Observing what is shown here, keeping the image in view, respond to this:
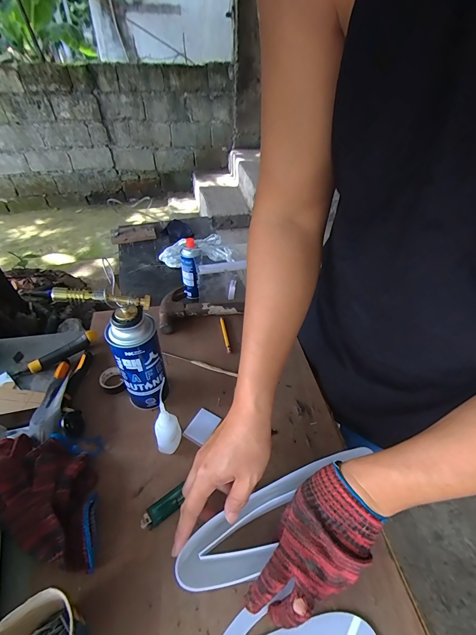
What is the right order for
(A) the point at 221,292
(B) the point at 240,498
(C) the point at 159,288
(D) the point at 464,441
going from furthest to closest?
(C) the point at 159,288 → (A) the point at 221,292 → (B) the point at 240,498 → (D) the point at 464,441

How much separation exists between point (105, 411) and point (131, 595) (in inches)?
9.58

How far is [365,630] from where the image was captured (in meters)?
0.32

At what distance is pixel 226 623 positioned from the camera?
12.81 inches

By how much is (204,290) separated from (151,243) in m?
0.60

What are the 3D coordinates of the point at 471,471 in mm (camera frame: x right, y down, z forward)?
(214, 141, 280)

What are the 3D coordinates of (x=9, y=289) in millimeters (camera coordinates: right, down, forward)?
(-1045, -127, 1398)

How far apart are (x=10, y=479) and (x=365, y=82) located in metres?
0.54

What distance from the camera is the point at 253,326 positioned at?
363 millimetres

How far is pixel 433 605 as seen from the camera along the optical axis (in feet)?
2.99

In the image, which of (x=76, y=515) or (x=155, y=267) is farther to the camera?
(x=155, y=267)

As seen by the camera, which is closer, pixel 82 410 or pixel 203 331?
pixel 82 410

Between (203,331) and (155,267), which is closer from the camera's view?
(203,331)

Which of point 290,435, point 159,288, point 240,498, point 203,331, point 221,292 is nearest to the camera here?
point 240,498

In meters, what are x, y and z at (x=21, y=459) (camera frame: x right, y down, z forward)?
(-0.283, 0.186, 0.400)

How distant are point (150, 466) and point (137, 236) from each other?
1025 millimetres

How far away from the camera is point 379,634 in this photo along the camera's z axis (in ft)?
1.06

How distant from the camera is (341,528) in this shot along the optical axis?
0.32m

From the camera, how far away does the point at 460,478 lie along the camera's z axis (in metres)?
0.28

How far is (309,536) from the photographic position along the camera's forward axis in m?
0.32

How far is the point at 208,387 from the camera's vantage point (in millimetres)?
532

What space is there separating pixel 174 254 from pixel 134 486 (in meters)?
0.84

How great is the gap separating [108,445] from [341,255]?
0.42 meters
